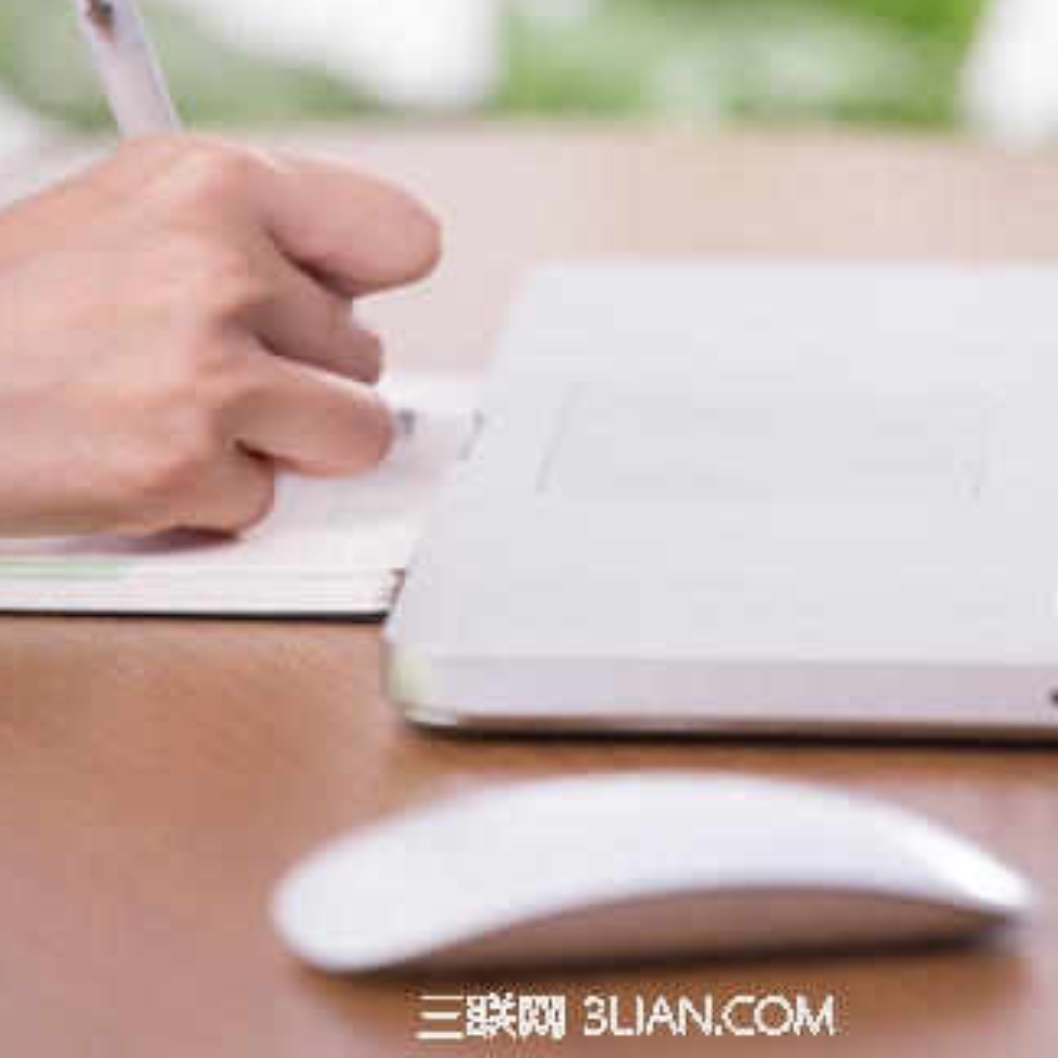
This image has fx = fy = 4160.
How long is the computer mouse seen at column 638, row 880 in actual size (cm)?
11.4
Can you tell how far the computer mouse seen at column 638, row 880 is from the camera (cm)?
63.6
